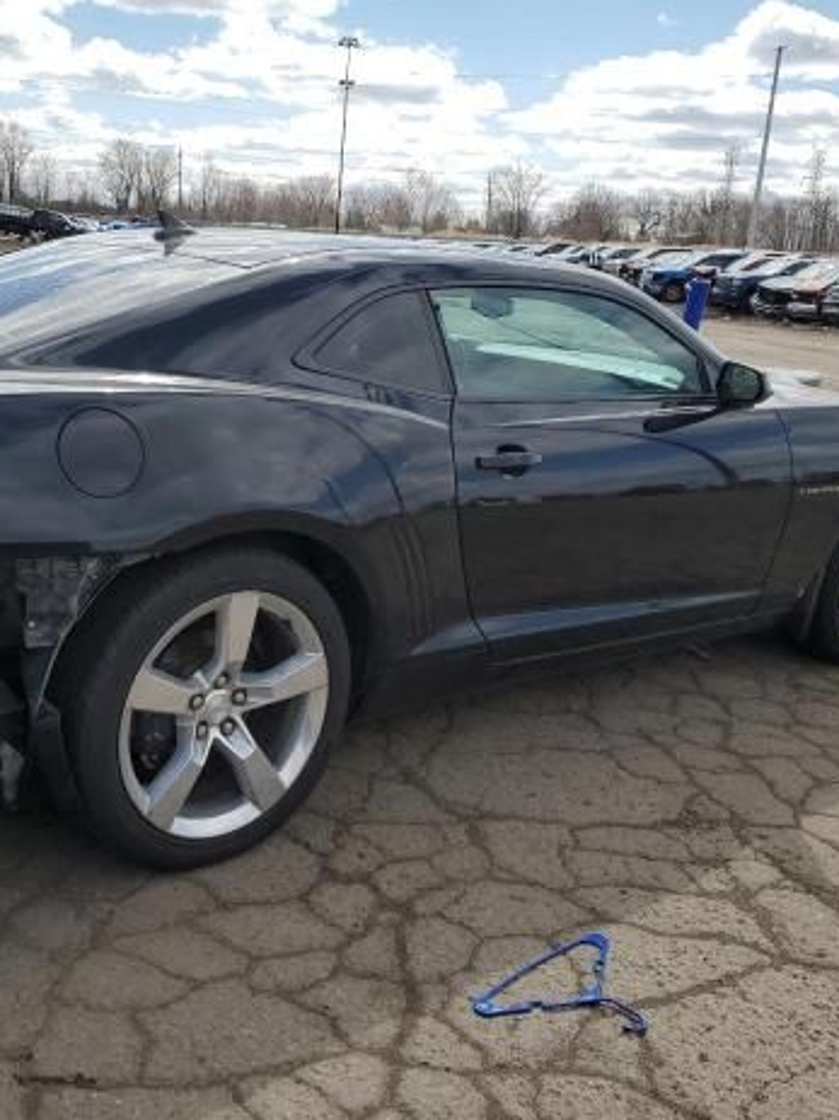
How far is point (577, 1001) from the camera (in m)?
2.521
